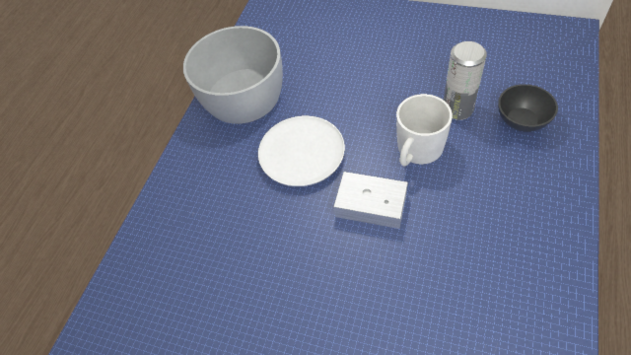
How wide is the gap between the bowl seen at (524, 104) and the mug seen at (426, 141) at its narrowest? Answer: 3.6 inches.
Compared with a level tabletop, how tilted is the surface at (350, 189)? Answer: 0°.
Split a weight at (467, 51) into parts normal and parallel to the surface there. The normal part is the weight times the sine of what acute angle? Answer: 90°.
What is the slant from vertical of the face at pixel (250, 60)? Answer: 17°.
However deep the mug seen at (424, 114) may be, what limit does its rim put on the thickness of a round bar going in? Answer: 3.0 inches.
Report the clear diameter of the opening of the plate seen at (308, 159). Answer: 5.6 inches.
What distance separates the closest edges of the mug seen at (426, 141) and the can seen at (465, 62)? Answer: 1.3 inches.
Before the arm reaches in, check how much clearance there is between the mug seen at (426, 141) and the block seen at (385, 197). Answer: 1.1 inches.
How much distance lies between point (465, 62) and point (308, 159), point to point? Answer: 11.5 inches.
